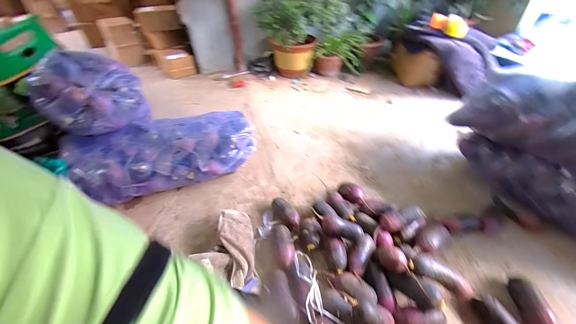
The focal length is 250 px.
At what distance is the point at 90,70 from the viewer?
0.769 m

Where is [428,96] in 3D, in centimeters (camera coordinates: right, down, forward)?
(81.5, -38.0, 143.0)

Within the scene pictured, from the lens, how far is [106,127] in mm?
803

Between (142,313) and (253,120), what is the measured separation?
1270mm

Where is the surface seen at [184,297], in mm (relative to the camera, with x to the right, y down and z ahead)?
(-60, 78, 143)

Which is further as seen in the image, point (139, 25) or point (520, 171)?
point (139, 25)

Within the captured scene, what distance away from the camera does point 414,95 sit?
4.718ft

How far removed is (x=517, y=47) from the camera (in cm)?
157.5

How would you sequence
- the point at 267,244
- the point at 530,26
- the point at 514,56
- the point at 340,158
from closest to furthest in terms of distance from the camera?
the point at 267,244
the point at 340,158
the point at 514,56
the point at 530,26

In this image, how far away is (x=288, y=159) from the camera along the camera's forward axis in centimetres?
109.7

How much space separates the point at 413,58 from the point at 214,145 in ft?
4.139

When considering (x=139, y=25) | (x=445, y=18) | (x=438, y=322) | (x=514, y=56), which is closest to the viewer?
(x=438, y=322)

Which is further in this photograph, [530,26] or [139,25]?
[139,25]

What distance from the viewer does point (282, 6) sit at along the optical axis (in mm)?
1344

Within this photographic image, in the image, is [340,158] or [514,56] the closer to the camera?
[340,158]

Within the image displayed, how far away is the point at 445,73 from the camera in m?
1.436

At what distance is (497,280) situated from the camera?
2.246ft

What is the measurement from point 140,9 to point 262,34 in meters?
1.254

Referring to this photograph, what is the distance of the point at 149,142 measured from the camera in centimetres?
87.4

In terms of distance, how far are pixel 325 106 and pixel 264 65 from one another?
1.933 feet

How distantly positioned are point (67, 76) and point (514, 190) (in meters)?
1.452

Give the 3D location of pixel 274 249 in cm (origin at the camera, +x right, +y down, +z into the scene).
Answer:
(-4.2, 26.6, 75.3)

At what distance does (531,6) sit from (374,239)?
76.83 inches
